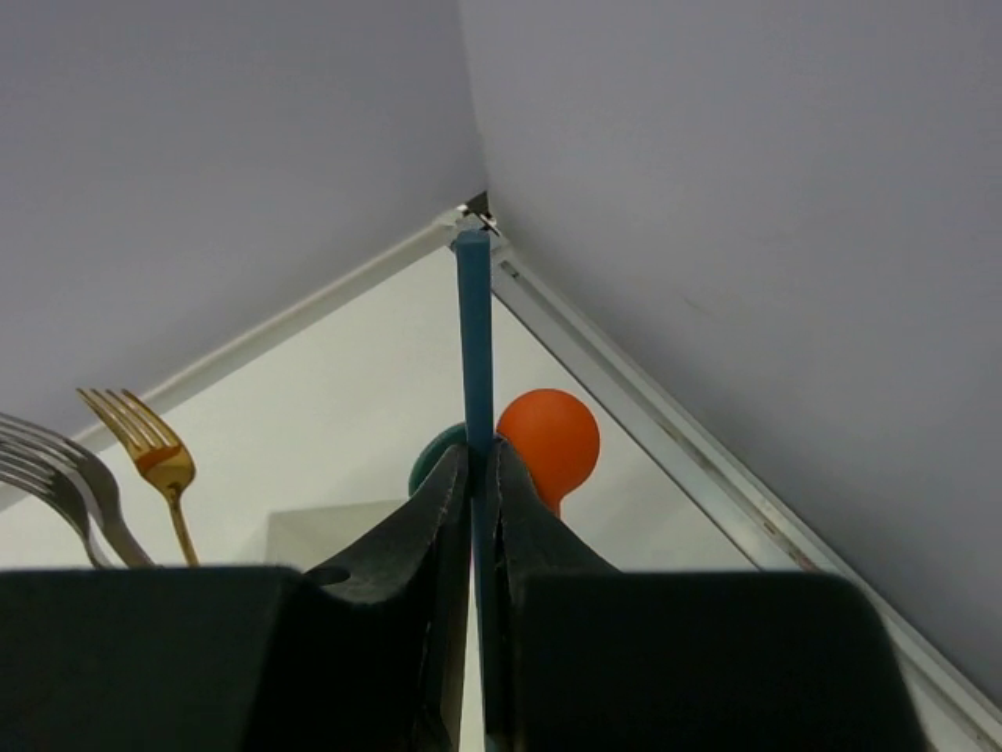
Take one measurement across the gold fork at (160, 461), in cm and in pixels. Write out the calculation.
Actual size ≈ 2.0 cm
Endpoints: (142, 474), (185, 446)
Apparent size = sqrt((185 - 142)^2 + (474 - 446)^2) = 51 px
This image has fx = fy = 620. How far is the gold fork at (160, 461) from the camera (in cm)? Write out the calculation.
Depth = focal length * actual size / apparent size = 620 * 2.0 / 51 = 24.3 cm
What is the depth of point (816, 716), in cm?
2.9
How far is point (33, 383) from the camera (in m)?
0.445
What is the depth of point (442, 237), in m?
0.578
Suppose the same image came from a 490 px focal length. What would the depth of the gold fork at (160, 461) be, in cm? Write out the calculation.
Depth = focal length * actual size / apparent size = 490 * 2.0 / 51 = 19.2 cm
